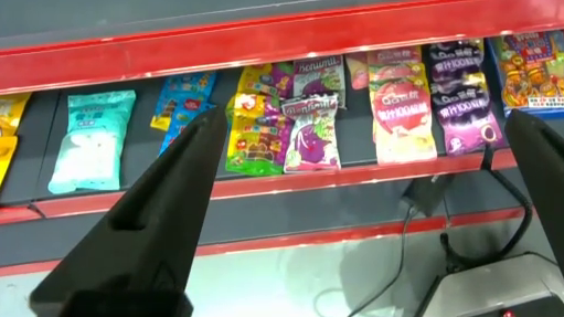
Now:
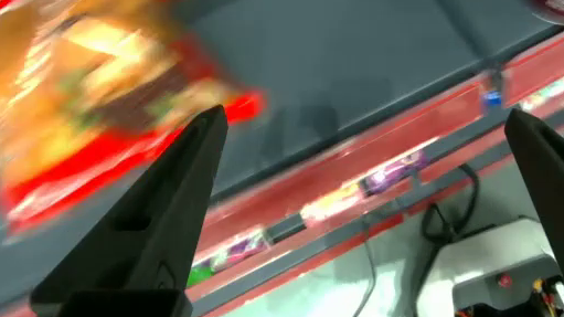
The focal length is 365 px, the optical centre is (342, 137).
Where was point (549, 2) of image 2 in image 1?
out of view
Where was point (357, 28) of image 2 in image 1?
out of view
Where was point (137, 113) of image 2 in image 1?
out of view
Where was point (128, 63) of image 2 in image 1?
out of view
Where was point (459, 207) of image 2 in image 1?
[501, 238]
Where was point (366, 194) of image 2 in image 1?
[440, 154]
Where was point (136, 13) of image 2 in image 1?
out of view
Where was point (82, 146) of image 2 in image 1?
out of view
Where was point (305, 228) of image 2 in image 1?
[375, 163]
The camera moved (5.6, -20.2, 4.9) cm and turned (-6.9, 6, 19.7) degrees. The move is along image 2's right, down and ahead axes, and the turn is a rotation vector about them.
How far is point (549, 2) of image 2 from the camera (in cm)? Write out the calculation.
Match in image 1: out of view, so can't triangulate
Estimated depth ≈ 24.7 cm
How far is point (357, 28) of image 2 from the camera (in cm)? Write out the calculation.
Match in image 1: out of view, so can't triangulate
Estimated depth ≈ 26.8 cm
